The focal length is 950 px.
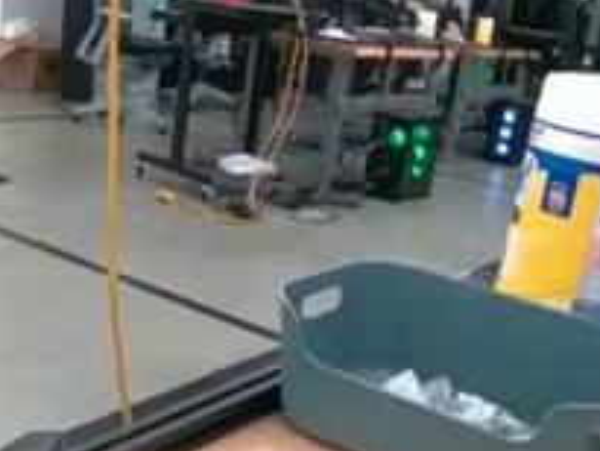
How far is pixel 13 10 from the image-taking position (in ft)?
17.705

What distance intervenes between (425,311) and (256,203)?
3676 millimetres

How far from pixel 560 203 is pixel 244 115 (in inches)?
159.29

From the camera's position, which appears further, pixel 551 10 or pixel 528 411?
pixel 551 10

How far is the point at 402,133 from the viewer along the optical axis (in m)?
4.764

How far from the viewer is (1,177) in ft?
13.427

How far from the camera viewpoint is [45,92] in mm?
5561

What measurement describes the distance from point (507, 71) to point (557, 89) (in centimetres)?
479.1

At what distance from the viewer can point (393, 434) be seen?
1.615 ft

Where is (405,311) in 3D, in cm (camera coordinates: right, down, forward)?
(6.7, 5.7, 62.1)

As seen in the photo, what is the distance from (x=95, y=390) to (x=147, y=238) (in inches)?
55.67

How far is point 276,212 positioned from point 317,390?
3.799 metres

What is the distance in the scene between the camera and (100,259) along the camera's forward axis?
10.829ft

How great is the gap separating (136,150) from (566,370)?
4381 millimetres

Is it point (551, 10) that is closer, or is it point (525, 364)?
point (525, 364)

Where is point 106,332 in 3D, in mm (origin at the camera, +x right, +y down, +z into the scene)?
(-560, 310, 2693)

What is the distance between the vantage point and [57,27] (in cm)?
562.1

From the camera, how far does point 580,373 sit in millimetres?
565

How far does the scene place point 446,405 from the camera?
577 mm

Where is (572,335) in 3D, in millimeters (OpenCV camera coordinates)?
(160, 66, 569)
